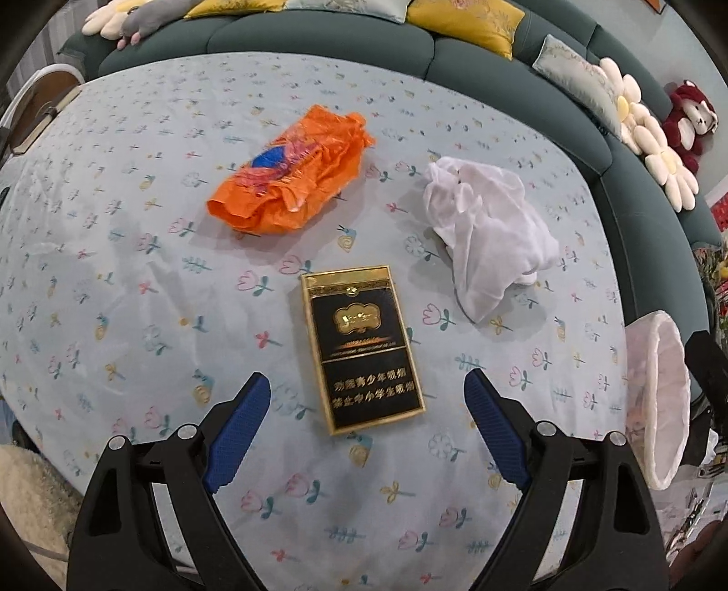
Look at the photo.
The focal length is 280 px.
The camera is separated from the crumpled white tissue wad at <489, 232> by 6.8 inches.
The crumpled orange plastic bag at <291, 175> appears at a camera distance of 7.0 inches.
In this image, the depth of the spot at pixel <400, 81> is roughly 12.2 inches.
The distance from the camera to the spot at pixel <420, 260> exceeds that to the spot at pixel <236, 501> by 3.2 inches.
The spot at pixel <511, 300> is at a depth of 7.8 inches.
From the camera's viewpoint, the closer of the floral tablecloth at <137, 273> and the spot at pixel <526, 338> is the floral tablecloth at <137, 273>.
The distance between the lens and the spot at pixel <571, 318> is 8.1 inches.
